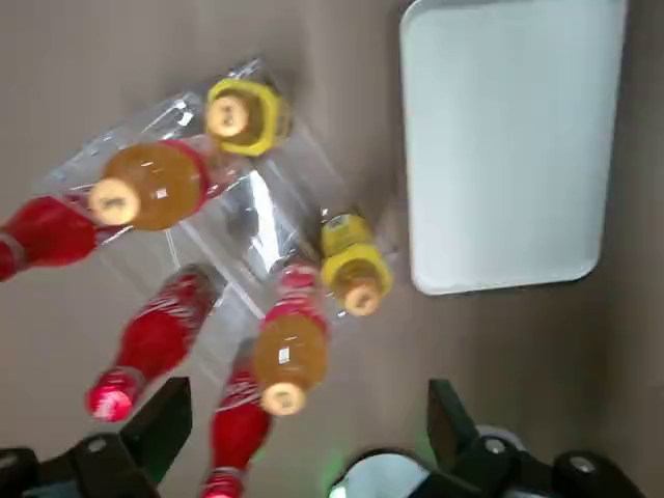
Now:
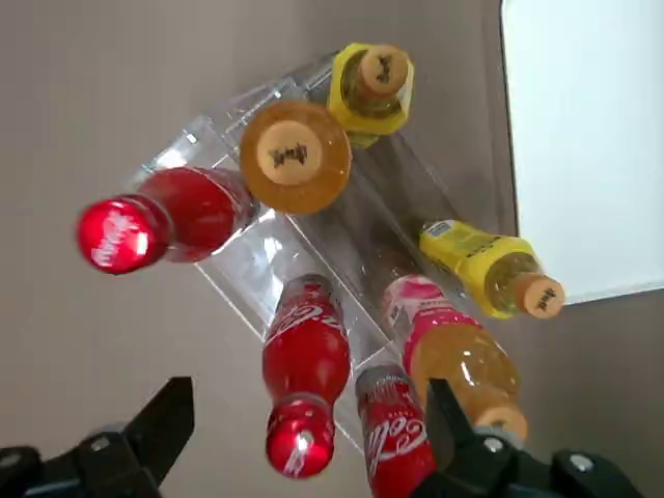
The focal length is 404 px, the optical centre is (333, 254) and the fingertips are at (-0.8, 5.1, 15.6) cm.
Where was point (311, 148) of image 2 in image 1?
[130, 199]
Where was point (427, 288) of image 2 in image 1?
[301, 278]
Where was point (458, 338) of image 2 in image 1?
[288, 327]
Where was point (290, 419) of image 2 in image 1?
[105, 383]
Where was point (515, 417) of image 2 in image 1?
[294, 391]
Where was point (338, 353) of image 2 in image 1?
[169, 337]
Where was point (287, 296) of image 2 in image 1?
[168, 282]
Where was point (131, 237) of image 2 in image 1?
out of view
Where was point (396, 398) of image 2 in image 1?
[246, 367]
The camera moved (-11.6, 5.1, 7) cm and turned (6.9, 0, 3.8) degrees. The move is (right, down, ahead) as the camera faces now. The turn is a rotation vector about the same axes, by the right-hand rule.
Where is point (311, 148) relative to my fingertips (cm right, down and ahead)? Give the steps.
In image 1: (130, 199)
Lens distortion: small
With the camera's turn undone = (130, 199) rotated by (-6.9, 0, -3.8) degrees = (130, 261)
Parallax in x = 130 - 311 = -181 px
Pixels from centre = 130 - 333 = -203 px
Depth = (focal length · move right - pixels from centre · move ahead) / parallax = (404 · (-11.6) - (-203) · 7) / (-181) = (-4686.4 - (-1421)) / (-181) = -3265.4 / (-181) = 18.0 cm
Right of the camera = (x - centre x) · depth / focal length = (311 - 333) · 18.0 / 404 = -1.0 cm
Down from the camera = (y - centre y) · depth / focal length = (148 - 254) · 18.0 / 404 = -4.7 cm
Offset = (right, down, depth) - fingertips = (-1.0, -4.7, 18.0) - (-0.8, 5.1, 15.6) = (-0.2, -9.8, 2.4) cm
Between the fingers? no
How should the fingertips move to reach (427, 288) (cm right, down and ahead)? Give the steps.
In image 1: (301, 278)
Lens distortion: small
With the camera's turn undone = (301, 278) rotated by (-6.9, 0, -3.8) degrees = (304, 329)
Parallax in x = 304 - 427 = -123 px
Pixels from centre = 304 - 333 = -29 px
Depth = (focal length · move right - pixels from centre · move ahead) / parallax = (404 · (-11.6) - (-29) · 7) / (-123) = (-4686.4 - (-203)) / (-123) = -4483.4 / (-123) = 36.5 cm
Right of the camera = (x - centre x) · depth / focal length = (427 - 333) · 36.5 / 404 = 8.5 cm
Down from the camera = (y - centre y) · depth / focal length = (288 - 254) · 36.5 / 404 = 3.1 cm
Offset = (right, down, depth) - fingertips = (8.5, 3.1, 36.5) - (-0.8, 5.1, 15.6) = (9.3, -2.0, 20.9) cm
Between the fingers? no
